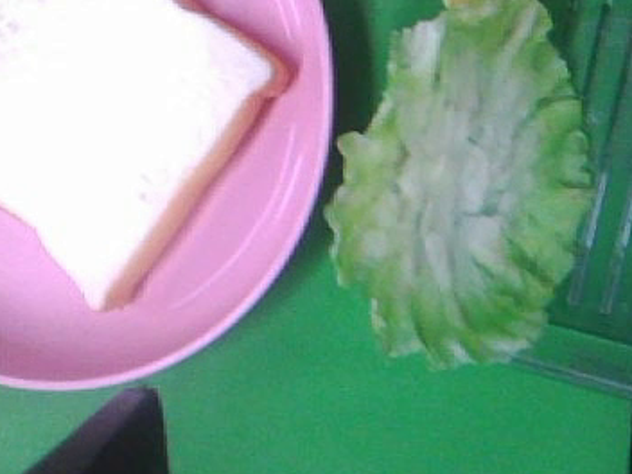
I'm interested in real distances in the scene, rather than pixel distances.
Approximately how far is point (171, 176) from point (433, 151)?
10.6cm

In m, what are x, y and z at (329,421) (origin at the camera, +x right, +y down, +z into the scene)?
(0.005, 0.067, 0.329)

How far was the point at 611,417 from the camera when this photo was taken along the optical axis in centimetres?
30.2

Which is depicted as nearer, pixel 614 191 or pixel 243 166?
pixel 614 191

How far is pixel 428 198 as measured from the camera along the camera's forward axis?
25.5cm

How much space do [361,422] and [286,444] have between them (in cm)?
3.0

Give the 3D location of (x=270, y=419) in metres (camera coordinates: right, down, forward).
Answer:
(-0.017, 0.067, 0.335)

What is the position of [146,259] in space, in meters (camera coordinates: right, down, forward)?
(-0.060, 0.008, 0.326)

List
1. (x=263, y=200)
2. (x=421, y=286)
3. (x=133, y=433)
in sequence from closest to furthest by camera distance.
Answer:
(x=133, y=433)
(x=421, y=286)
(x=263, y=200)

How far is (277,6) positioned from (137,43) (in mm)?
50

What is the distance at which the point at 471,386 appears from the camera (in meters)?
0.32

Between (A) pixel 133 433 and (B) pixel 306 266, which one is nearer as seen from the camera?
(A) pixel 133 433

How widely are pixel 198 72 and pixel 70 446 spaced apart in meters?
0.22

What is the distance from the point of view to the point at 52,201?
32.7 centimetres

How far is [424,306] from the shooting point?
257 mm

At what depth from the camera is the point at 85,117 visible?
0.32 metres

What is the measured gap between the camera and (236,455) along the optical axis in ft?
1.11

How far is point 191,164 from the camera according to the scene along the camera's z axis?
0.31m

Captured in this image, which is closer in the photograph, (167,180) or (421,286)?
(421,286)

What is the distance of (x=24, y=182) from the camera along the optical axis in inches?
12.93

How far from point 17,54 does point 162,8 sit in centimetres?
5.6

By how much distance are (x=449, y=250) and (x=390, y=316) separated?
0.03 meters

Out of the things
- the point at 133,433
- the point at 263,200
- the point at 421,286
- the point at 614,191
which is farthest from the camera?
the point at 263,200
